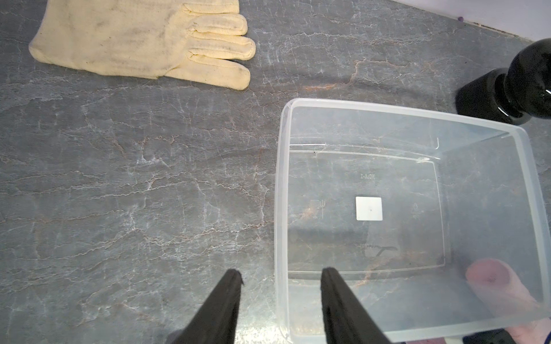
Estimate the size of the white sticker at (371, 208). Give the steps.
Real size ≈ 4.0 cm
Endpoints: (355, 208), (382, 208)
Size in the image = 382 − 355 = 27 px
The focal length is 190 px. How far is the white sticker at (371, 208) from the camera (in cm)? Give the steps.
Distance = focal length × real size / size in the image = 190 × 4.0 / 27 = 28.1 cm
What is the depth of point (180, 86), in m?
0.25
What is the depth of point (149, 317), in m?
0.21
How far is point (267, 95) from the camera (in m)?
0.27
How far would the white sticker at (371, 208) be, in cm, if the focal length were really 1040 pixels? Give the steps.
Distance = focal length × real size / size in the image = 1040 × 4.0 / 27 = 154.1 cm
